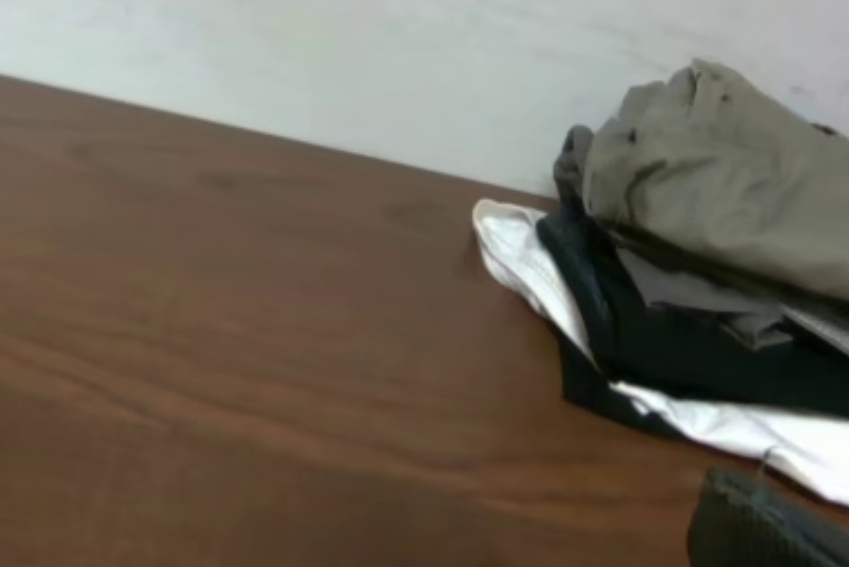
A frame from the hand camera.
Measured left/right from the fingertips, the white garment located at [809, 449] sits 23.4 cm right.
Ignoring sideways offset, the black garment located at [677, 339] is ahead of the fingertips along the tool axis by 23.6 cm.
Compared with the fingertips, the black garment located at [677, 339] sits off to the side by 16.8 cm right.
